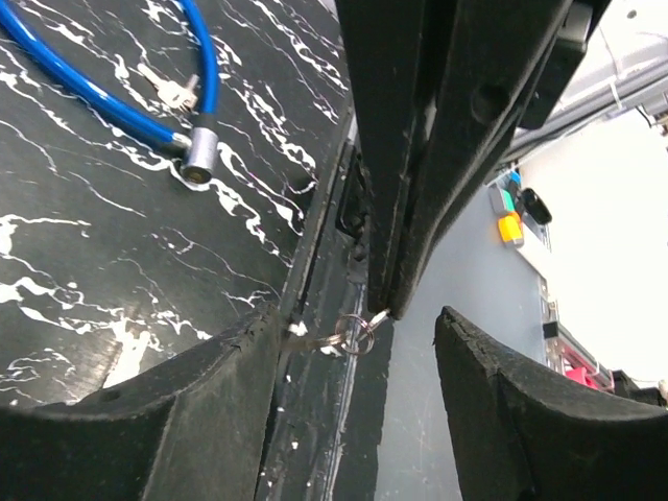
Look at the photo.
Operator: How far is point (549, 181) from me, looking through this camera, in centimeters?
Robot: About 307.1 cm
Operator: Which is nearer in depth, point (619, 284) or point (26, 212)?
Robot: Point (26, 212)
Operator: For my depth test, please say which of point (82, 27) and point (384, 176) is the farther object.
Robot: Point (82, 27)
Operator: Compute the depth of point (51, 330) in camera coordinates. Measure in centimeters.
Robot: About 27.3 cm
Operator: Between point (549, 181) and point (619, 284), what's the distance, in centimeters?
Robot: About 101.0 cm
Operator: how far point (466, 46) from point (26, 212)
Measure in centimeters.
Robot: About 28.9 cm
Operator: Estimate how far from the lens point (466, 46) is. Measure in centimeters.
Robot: About 9.3 cm
